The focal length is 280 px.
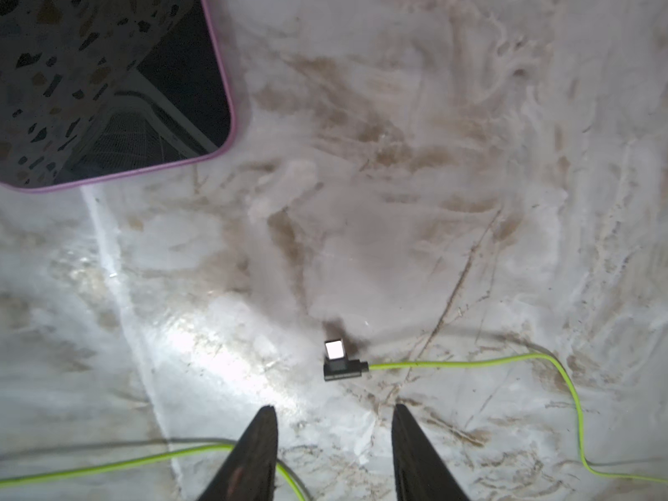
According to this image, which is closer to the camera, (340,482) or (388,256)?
(388,256)

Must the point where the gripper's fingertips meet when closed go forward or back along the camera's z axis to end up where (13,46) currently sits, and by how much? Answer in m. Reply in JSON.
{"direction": "back", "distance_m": 0.019}

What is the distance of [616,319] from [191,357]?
0.234m

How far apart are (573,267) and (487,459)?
4.86 inches

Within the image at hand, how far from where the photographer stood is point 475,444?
16.8 cm

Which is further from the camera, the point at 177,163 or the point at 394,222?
the point at 394,222

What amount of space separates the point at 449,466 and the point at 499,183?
0.159 m

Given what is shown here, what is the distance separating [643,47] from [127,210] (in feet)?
0.699

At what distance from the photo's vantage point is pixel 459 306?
5.39 inches

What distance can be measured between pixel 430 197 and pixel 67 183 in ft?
0.408

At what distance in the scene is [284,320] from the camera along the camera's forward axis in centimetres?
11.8

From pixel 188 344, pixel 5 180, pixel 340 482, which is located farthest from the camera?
pixel 340 482

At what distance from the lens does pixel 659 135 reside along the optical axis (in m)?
0.136

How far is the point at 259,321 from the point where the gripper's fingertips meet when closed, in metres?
0.047

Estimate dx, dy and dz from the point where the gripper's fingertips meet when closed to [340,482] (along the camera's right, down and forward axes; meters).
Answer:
(0.003, 0.067, 0.058)

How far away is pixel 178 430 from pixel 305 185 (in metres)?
0.113

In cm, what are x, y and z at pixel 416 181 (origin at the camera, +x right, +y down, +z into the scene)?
(3.4, -2.6, 11.5)

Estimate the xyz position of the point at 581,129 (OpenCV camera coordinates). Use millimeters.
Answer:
(110, -50, 125)

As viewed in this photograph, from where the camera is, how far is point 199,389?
4.65 inches

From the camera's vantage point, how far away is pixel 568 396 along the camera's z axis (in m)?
0.176

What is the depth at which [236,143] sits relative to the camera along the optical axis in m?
0.097

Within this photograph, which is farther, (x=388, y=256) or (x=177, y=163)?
(x=388, y=256)

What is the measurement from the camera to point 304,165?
0.104 m

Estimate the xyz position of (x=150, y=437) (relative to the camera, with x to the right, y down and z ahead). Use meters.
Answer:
(-0.079, 0.076, 0.119)

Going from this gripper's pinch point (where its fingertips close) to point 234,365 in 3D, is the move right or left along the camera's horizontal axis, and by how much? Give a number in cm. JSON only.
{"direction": "left", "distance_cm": 4.3}

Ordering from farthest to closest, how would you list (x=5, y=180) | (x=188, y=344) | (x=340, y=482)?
1. (x=340, y=482)
2. (x=188, y=344)
3. (x=5, y=180)

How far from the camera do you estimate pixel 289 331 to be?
0.394ft
